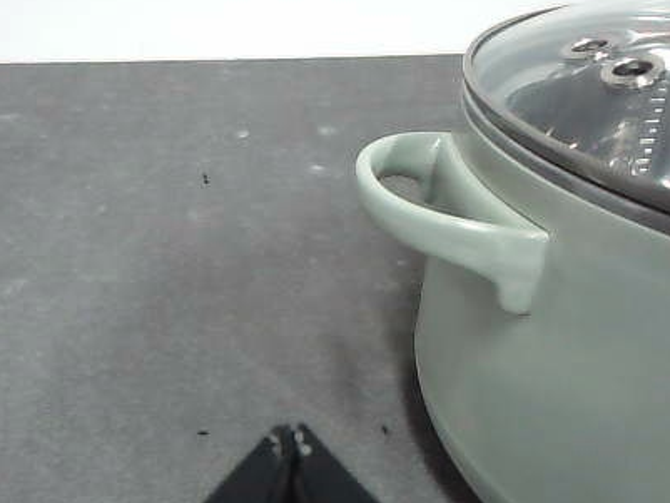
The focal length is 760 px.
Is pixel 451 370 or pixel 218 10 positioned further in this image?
pixel 218 10

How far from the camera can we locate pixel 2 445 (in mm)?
286

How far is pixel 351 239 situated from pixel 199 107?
0.252 m

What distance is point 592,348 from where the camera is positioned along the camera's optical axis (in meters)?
0.199

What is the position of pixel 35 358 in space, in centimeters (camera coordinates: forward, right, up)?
(33.4, -13.5, -4.8)

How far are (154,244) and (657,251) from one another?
0.304 meters

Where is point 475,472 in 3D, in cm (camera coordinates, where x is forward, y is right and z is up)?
(24.7, 4.6, -7.2)

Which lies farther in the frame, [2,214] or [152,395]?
[2,214]

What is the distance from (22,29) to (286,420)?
0.566m

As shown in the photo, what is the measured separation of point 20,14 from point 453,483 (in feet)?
2.053

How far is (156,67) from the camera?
0.720m

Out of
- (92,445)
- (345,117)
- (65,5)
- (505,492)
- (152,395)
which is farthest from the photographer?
(65,5)

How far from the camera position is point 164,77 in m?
0.695

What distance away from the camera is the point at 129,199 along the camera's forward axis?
0.476m

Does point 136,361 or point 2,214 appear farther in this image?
point 2,214

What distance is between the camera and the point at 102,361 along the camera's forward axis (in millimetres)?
333

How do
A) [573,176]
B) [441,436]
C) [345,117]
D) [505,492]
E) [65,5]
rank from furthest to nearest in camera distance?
[65,5] > [345,117] > [441,436] > [505,492] > [573,176]

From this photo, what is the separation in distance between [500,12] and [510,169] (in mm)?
621

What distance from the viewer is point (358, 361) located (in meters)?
0.340

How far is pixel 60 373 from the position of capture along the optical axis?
0.325 m

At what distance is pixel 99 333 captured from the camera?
13.87 inches

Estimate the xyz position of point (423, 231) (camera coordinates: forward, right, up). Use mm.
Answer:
(207, 24, 5)

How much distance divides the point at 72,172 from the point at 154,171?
55mm
